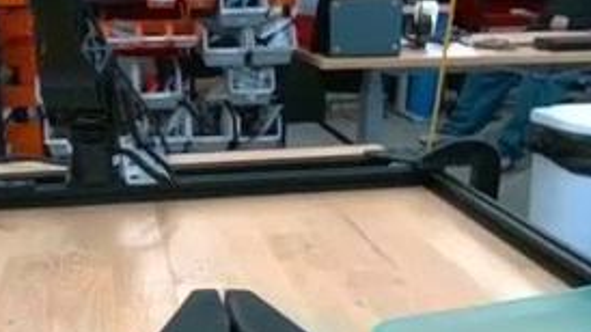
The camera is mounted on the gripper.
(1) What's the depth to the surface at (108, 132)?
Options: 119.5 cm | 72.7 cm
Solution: 72.7 cm
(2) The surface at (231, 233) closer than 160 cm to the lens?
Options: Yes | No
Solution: Yes
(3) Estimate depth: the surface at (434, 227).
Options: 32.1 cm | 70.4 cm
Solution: 70.4 cm
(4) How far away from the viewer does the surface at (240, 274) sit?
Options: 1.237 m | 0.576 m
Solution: 0.576 m
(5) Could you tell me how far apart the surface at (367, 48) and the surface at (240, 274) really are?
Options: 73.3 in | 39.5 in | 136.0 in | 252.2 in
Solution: 73.3 in
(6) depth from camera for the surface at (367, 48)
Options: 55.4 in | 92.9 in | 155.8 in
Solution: 92.9 in
